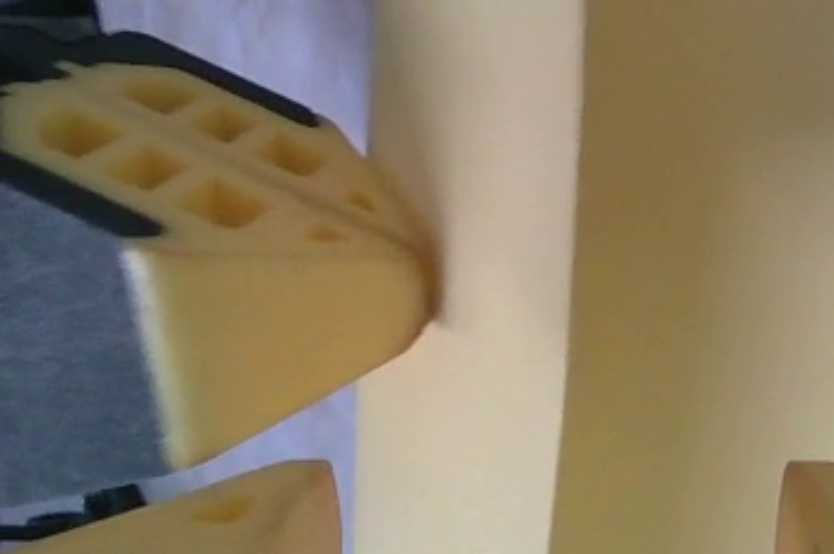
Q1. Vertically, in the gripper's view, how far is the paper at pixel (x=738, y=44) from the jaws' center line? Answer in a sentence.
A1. Move 26 mm up.

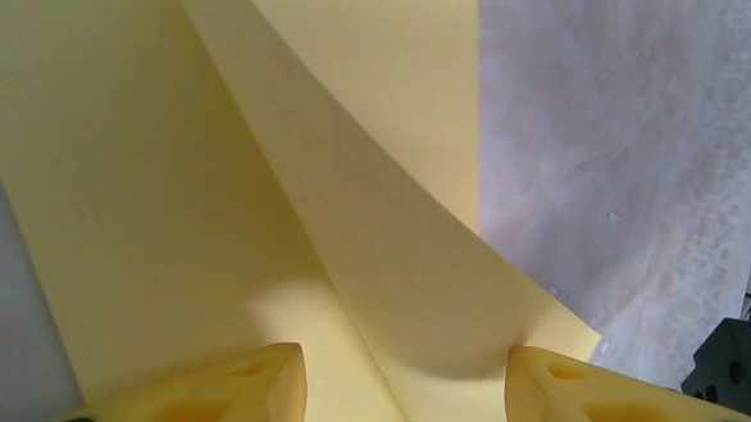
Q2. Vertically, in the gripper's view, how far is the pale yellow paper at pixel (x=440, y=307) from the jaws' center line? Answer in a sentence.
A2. Move 13 mm up.

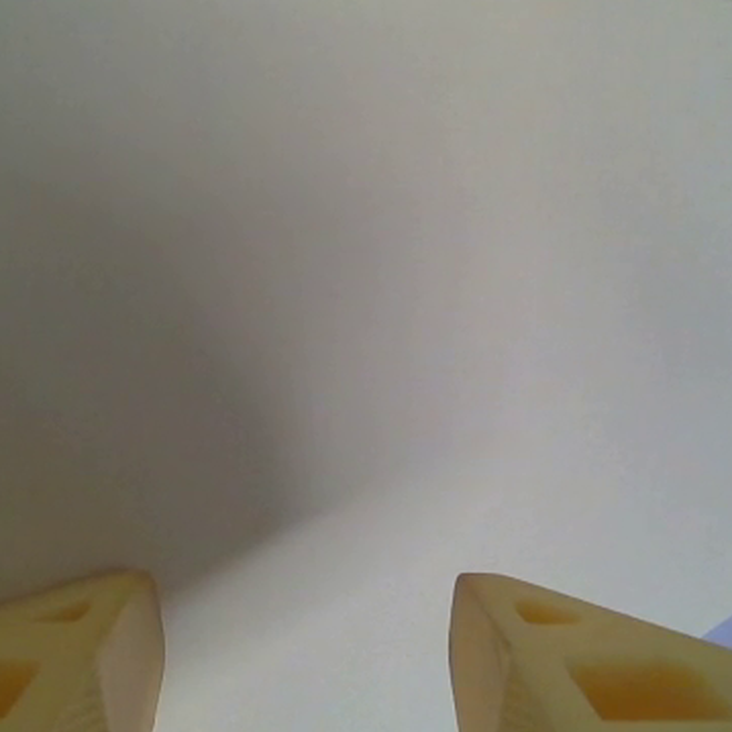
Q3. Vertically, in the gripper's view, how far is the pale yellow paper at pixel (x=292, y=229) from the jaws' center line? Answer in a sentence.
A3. Move 39 mm up.

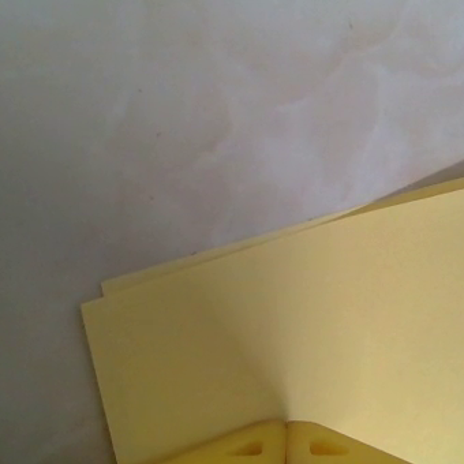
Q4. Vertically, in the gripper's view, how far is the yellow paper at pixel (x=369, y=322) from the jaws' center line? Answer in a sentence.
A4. Move 17 mm up.

